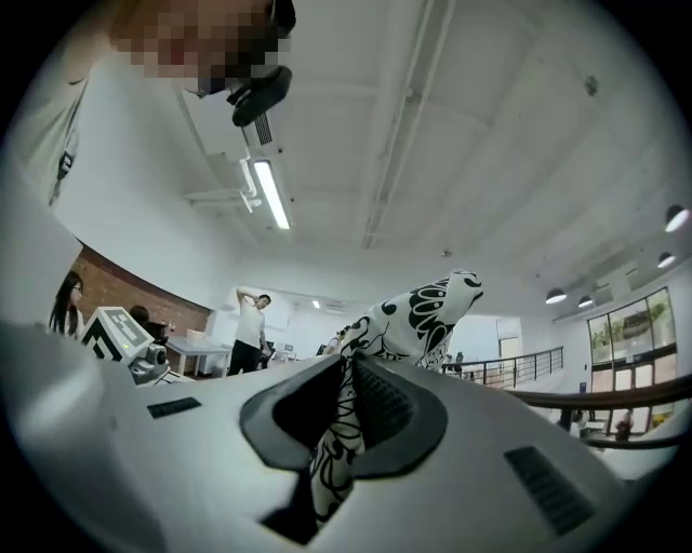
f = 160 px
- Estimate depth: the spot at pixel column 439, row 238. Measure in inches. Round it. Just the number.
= 122
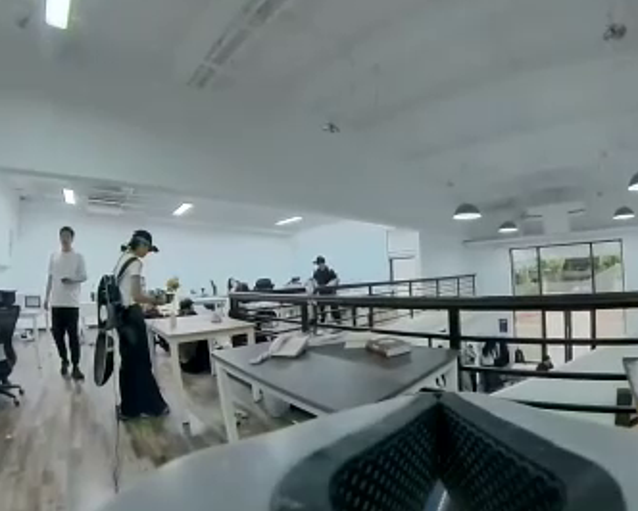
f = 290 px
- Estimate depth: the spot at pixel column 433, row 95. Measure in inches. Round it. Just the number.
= 133
